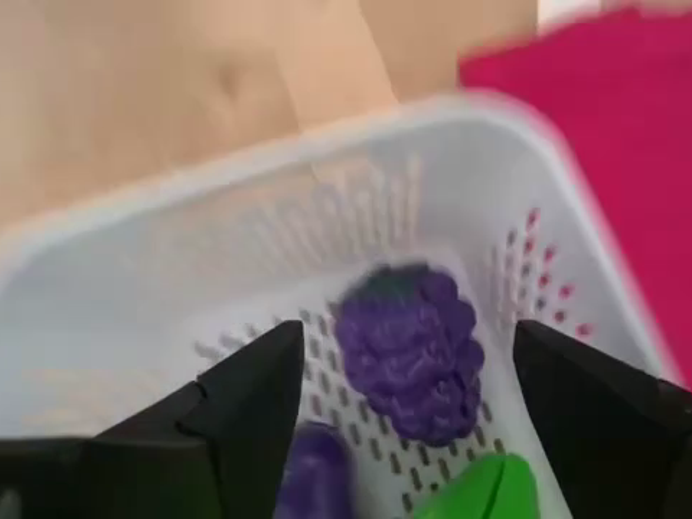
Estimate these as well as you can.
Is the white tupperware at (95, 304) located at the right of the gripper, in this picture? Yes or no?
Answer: no
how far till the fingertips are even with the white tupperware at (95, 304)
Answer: 2.9 cm
